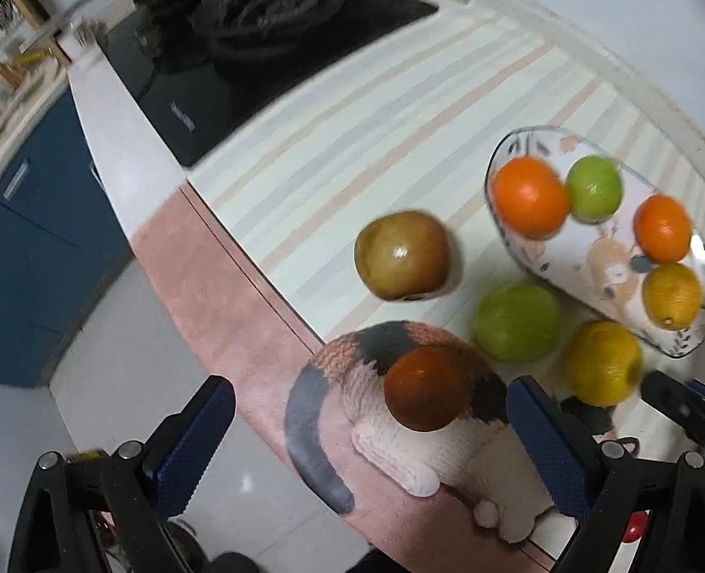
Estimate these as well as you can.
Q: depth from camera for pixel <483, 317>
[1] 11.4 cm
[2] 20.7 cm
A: [2] 20.7 cm
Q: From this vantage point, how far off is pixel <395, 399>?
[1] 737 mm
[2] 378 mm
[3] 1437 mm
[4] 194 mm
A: [4] 194 mm
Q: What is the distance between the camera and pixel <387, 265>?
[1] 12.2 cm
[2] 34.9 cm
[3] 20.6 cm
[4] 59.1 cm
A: [3] 20.6 cm
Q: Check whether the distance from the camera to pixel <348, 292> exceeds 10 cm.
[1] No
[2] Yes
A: [2] Yes
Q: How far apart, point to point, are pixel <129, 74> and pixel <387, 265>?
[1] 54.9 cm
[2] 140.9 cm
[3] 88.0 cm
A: [1] 54.9 cm
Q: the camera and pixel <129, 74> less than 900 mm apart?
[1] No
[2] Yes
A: [2] Yes
